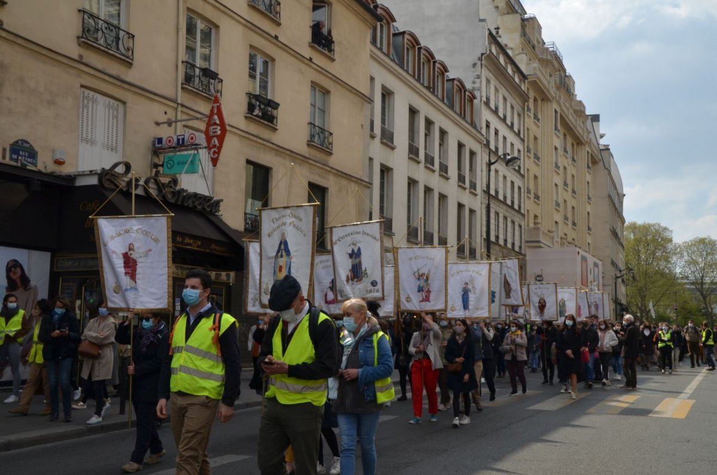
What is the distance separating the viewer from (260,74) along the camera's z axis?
2202 centimetres

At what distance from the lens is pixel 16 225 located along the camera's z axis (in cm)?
1461

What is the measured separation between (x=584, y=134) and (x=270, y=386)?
7432 cm

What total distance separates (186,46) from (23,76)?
5389 mm

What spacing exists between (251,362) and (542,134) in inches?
1753

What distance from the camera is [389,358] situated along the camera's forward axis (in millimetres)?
7180

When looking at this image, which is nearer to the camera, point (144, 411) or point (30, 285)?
point (144, 411)

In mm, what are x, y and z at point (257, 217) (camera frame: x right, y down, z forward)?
(-2779, -541, 21656)

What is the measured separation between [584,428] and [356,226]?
7058 millimetres

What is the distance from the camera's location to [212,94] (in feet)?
64.4

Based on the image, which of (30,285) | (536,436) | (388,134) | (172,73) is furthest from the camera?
(388,134)

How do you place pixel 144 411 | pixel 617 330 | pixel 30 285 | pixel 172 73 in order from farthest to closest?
1. pixel 617 330
2. pixel 172 73
3. pixel 30 285
4. pixel 144 411

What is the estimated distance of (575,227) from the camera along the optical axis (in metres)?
72.6

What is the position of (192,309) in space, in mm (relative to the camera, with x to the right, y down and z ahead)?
(-1293, 559, 6156)

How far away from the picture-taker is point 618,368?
22.2m

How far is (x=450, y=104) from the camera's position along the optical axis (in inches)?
1555

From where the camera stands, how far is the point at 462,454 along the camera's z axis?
30.9ft

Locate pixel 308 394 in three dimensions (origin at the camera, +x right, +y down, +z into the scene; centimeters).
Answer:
(-35, 110, 555)

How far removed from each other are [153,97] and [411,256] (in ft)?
22.8

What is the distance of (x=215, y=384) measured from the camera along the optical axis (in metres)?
5.99

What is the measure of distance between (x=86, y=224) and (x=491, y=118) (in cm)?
3465

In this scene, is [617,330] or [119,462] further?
[617,330]

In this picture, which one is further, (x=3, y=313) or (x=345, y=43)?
(x=345, y=43)
